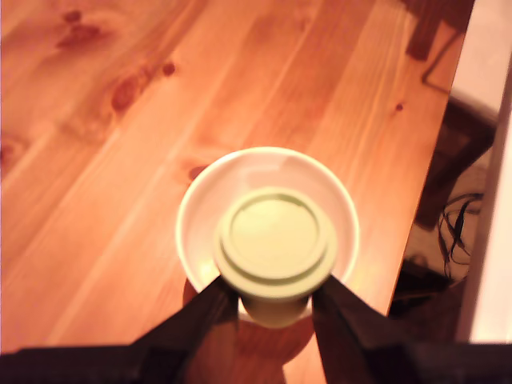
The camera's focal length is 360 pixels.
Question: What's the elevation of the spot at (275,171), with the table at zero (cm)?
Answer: 7.0

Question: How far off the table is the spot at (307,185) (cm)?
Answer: 6.8

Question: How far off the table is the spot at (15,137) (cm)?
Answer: 0.0

